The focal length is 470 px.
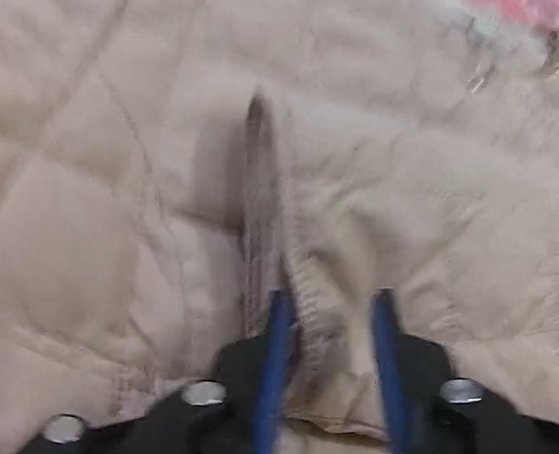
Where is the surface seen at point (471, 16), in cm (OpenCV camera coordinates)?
(12.3, -13.6, 26.1)

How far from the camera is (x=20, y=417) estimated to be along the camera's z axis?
0.349ft

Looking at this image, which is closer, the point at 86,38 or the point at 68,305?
the point at 68,305

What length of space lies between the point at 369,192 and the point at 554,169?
139mm

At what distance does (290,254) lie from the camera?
0.129 m

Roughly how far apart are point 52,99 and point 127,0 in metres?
0.057

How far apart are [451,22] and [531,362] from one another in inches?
7.82

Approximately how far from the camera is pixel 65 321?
0.396 feet

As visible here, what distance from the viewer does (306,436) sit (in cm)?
13.9

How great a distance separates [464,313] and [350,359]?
6.1 centimetres

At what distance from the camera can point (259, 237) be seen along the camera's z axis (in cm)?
14.1

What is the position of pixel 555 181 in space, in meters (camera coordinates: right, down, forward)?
(0.157, -0.023, 0.232)

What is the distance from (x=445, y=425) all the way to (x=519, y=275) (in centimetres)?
14.5

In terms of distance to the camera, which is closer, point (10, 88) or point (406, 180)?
point (10, 88)

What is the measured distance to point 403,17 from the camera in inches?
8.97

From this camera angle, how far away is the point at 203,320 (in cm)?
13.9

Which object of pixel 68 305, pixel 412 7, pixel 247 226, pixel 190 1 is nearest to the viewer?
pixel 68 305

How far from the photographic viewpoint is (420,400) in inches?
3.16

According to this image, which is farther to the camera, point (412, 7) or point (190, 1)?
point (412, 7)

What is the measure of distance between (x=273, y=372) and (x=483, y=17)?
0.284 metres

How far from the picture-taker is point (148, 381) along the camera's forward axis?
4.96 inches

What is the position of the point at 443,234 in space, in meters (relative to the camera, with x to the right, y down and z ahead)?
(0.068, 0.004, 0.186)

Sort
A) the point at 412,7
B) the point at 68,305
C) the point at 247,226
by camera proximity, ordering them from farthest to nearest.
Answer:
the point at 412,7 > the point at 247,226 > the point at 68,305
